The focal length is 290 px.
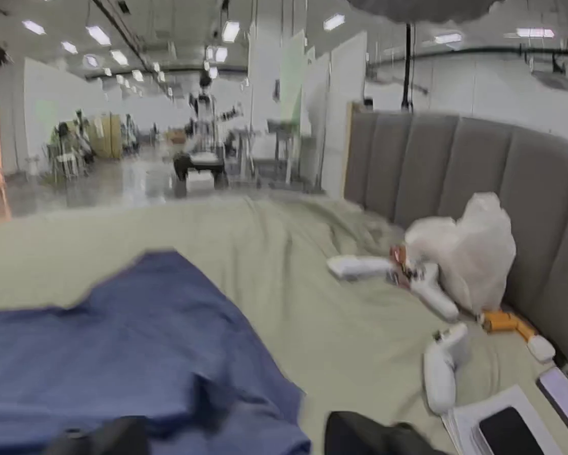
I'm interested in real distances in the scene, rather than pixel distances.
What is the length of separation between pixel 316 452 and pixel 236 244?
0.451 metres

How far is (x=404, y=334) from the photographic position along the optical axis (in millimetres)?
368

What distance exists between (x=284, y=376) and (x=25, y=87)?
756.4 cm

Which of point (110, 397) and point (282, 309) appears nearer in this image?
point (110, 397)

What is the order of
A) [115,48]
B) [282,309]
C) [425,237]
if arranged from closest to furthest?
1. [282,309]
2. [425,237]
3. [115,48]

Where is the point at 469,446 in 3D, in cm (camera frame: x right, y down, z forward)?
(19.8, 19.8, 19.4)

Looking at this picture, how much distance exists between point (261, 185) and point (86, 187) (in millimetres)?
2625

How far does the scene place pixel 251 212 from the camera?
82.6 centimetres

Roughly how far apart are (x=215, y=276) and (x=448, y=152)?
601 millimetres

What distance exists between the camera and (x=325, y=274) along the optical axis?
504mm

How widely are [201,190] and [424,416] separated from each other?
132.22 inches

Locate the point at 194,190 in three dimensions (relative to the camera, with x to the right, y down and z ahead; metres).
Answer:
(-1.041, -0.467, 3.322)

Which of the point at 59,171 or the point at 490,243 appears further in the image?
the point at 59,171

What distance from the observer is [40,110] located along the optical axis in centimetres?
471.6

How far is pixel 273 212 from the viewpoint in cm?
83.2

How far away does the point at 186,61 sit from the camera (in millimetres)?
6321

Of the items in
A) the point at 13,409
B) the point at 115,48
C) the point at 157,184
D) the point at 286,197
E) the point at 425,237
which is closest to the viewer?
the point at 13,409

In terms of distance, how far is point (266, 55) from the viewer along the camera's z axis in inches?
207.59

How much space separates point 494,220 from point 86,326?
632 millimetres

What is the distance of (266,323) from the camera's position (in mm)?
356

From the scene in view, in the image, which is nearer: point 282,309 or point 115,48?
point 282,309

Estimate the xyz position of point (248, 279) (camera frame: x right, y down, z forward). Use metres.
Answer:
(-0.058, 0.083, 0.462)

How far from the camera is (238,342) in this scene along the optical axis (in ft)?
1.032
